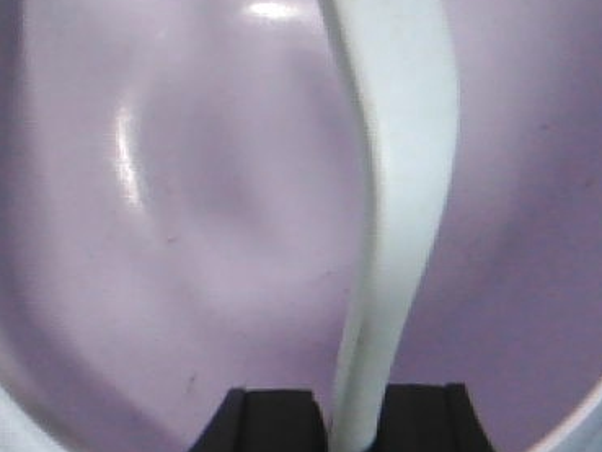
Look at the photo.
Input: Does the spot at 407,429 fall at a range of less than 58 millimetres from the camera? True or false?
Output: False
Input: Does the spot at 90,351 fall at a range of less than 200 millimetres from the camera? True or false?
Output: True
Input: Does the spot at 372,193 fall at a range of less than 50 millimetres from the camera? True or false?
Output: False
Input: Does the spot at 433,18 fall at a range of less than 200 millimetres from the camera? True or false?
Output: True
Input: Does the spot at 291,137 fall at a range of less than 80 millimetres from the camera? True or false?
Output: False
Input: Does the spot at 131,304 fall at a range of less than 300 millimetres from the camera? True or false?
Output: True
